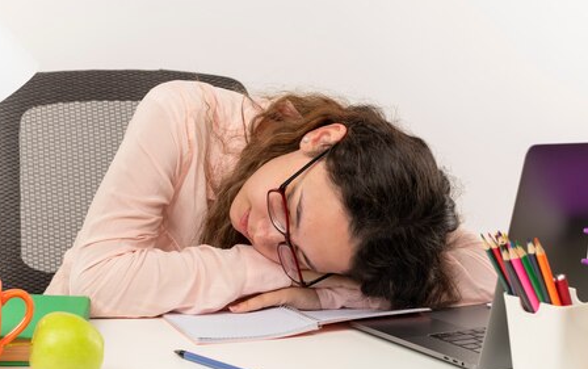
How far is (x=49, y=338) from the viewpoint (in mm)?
1049

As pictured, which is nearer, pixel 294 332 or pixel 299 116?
pixel 294 332

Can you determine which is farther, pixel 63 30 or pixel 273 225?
pixel 63 30

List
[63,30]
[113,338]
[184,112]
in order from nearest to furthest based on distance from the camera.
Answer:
[113,338], [184,112], [63,30]

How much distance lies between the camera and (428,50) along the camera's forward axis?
3.11 metres

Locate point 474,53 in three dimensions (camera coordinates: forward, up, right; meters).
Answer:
(3.14, 0.42, 0.58)

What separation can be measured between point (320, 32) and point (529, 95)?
0.73 metres

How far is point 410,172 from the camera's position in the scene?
1.45m

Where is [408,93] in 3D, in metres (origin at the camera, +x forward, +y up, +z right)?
(3.10, 0.29, 0.36)

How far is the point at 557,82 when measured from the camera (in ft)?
10.5

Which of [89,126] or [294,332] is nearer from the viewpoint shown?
[294,332]

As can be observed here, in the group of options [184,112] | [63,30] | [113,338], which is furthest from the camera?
[63,30]

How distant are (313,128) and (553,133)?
179 cm

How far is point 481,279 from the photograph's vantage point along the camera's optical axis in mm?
1584

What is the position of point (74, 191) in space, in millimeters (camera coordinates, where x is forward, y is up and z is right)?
(1937, -13, -432)

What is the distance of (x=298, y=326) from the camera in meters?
1.34

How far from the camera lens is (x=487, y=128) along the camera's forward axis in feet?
10.4

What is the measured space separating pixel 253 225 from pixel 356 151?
19cm

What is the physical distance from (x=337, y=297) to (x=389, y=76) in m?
1.68

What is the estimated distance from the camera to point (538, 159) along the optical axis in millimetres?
1064

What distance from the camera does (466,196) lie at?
3186 mm

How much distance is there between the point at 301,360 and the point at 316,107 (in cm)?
60

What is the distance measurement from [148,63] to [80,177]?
961 millimetres
